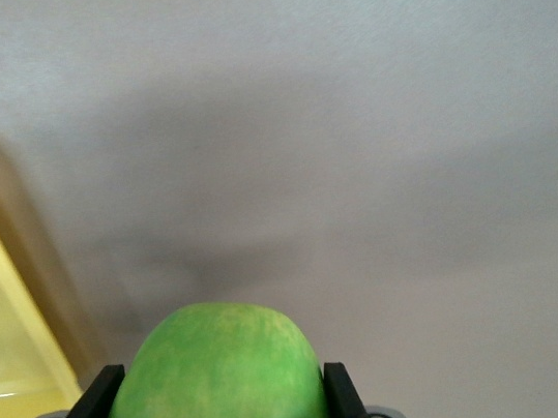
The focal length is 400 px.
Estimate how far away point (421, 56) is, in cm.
23.4
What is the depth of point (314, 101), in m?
0.249
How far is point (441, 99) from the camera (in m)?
0.244
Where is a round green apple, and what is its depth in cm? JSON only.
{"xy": [219, 398], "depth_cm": 11.2}
